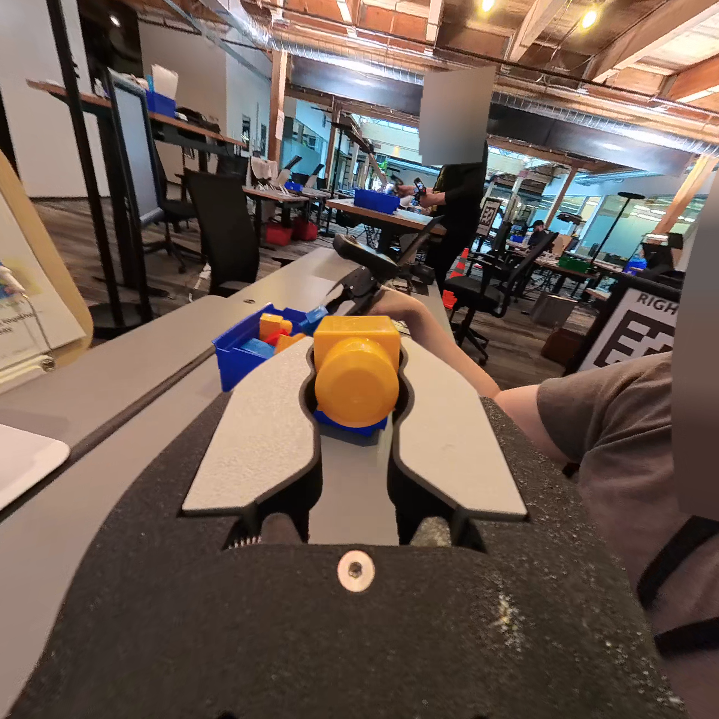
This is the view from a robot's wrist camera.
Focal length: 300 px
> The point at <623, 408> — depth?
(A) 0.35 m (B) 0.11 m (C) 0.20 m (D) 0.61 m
A
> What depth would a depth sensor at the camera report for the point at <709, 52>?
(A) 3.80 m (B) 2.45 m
A
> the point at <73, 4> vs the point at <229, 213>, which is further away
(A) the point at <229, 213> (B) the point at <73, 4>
B
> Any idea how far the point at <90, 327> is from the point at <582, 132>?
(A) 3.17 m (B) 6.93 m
B
